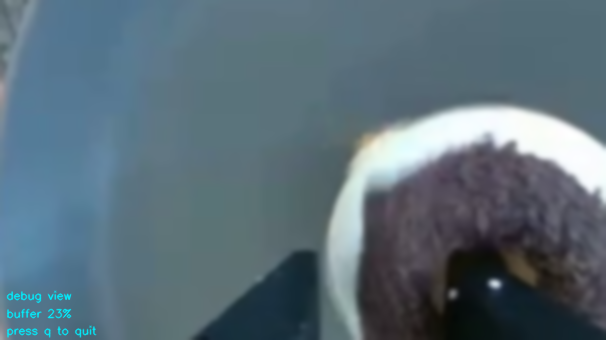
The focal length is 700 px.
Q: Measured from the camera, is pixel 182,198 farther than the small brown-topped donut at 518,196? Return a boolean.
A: true
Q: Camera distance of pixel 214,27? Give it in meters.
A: 0.115
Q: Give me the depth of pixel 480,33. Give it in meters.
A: 0.110
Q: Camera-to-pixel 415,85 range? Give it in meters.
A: 0.113
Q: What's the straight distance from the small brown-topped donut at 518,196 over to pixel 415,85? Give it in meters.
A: 0.030
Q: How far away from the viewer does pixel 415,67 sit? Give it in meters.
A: 0.113
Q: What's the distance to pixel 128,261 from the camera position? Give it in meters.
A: 0.127
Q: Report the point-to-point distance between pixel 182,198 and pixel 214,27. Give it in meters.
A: 0.031
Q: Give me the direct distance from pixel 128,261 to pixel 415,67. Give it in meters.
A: 0.062
